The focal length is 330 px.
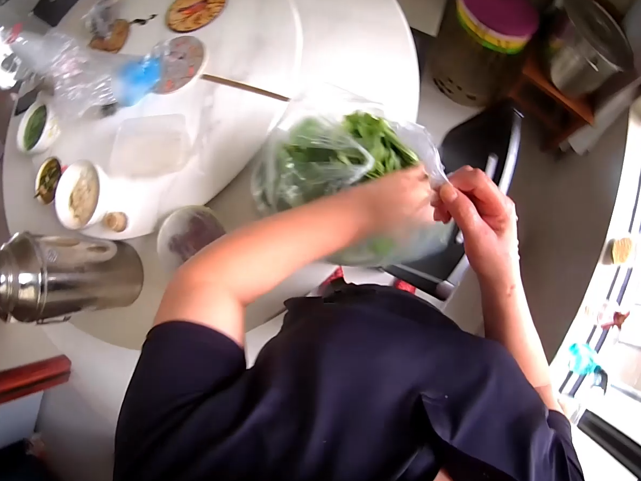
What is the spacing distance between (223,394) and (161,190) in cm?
52.6

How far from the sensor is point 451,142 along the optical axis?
0.737 m

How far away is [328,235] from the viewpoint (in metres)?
0.375

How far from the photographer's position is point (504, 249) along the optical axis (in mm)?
275

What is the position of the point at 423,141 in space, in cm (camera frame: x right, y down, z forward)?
(9.7, -9.0, 28.6)

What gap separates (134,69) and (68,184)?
0.300 m

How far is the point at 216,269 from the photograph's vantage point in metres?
0.339

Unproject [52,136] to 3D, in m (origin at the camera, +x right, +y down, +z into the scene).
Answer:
(-0.691, -0.273, 0.620)

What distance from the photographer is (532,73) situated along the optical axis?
3.015 ft

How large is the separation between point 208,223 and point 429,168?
16.43 inches

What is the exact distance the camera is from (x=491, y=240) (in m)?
0.273

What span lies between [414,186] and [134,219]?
557 millimetres

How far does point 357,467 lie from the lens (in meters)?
0.162

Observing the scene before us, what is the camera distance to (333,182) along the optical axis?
42.7 cm

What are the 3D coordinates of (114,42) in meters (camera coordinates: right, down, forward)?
(-0.530, -0.531, 0.634)

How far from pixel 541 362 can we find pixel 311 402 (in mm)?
306

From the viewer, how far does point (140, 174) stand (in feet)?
2.004

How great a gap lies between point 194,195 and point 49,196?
393 mm
